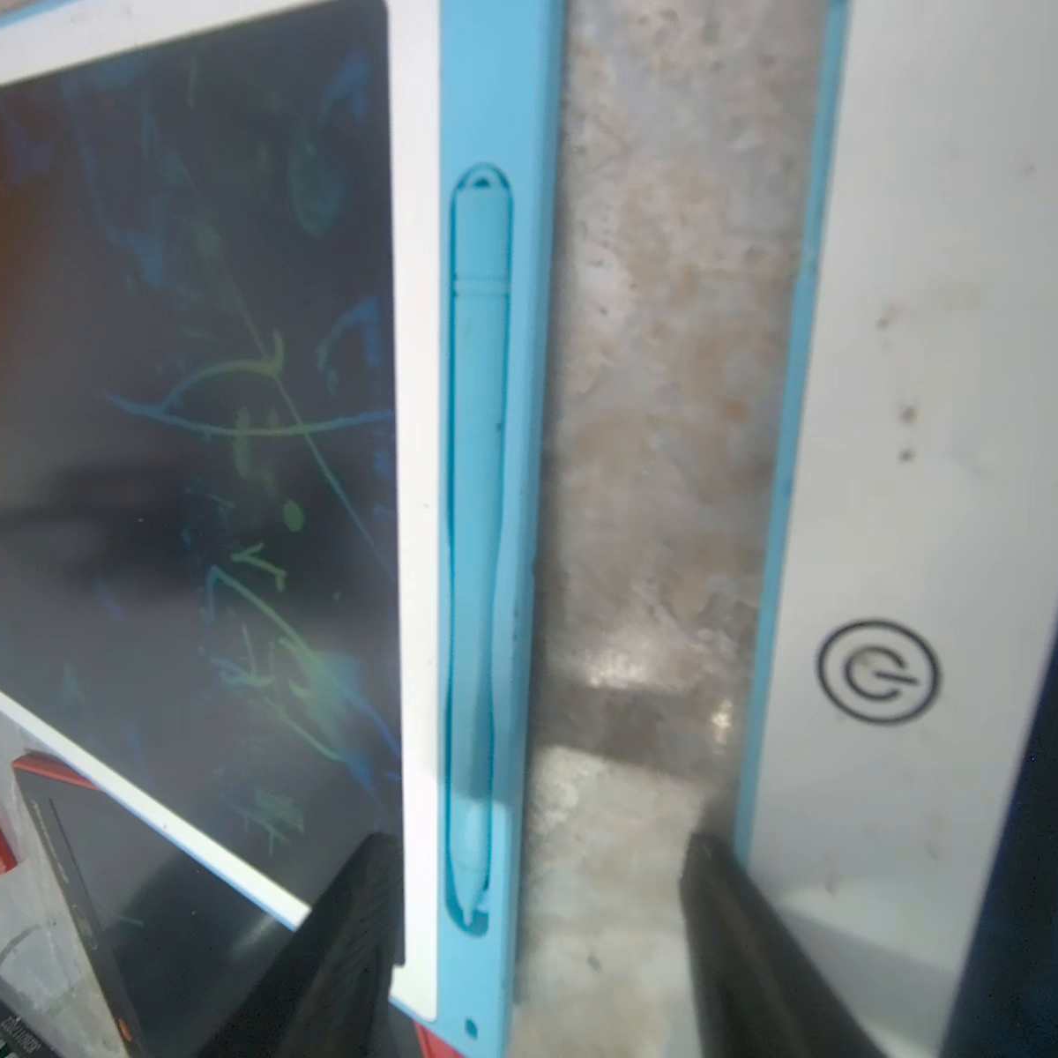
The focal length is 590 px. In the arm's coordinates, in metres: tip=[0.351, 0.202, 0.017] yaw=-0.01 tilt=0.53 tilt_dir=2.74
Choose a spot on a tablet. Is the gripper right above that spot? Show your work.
Tablet: pixel (136, 222)
Spot straight below the gripper: (596, 806)
Offset right in the image ≈ -0.095 m
Offset up in the image ≈ 0.096 m
Image right, in the arm's axes = (cos(yaw), sin(yaw)) = (cos(-0.01), sin(-0.01)) = (1.000, -0.010)
Image up, in the arm's axes = (-sin(yaw), cos(yaw)) = (0.010, 1.000)
Move = offset right × image right + offset up × image up = -0.095 × (1.000, -0.010) + 0.096 × (0.010, 1.000) = (-0.094, 0.097) m
New position = tip + move = (0.351, 0.202) + (-0.094, 0.097) = (0.257, 0.299) m
Length of the move = √((-0.094)² + 0.097²) = 0.135 m
Lined up (within 0.02 m)? 0.135 ≥ 0.02, so no
